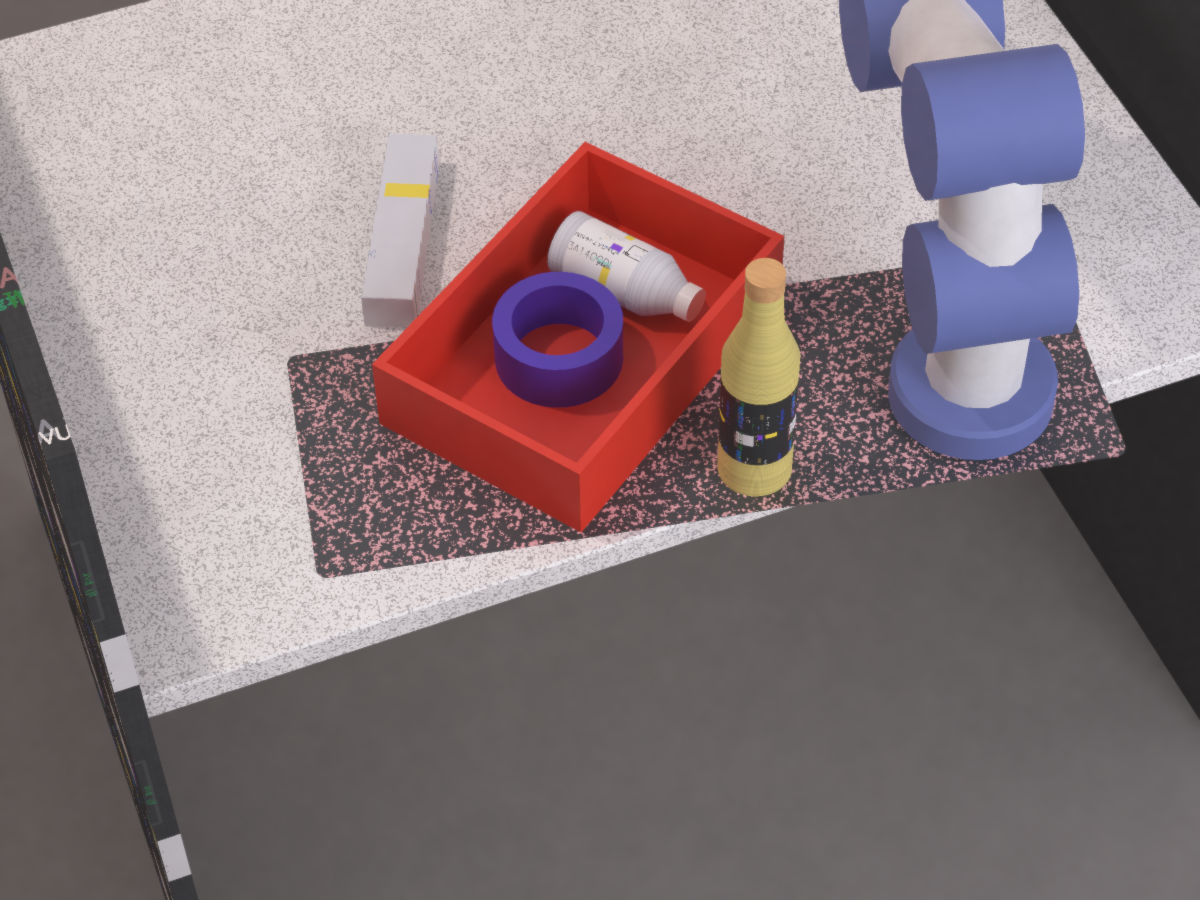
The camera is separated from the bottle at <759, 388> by 1.96 metres.
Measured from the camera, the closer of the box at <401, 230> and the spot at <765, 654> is the box at <401, 230>.
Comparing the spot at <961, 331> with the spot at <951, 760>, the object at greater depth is the spot at <951, 760>.
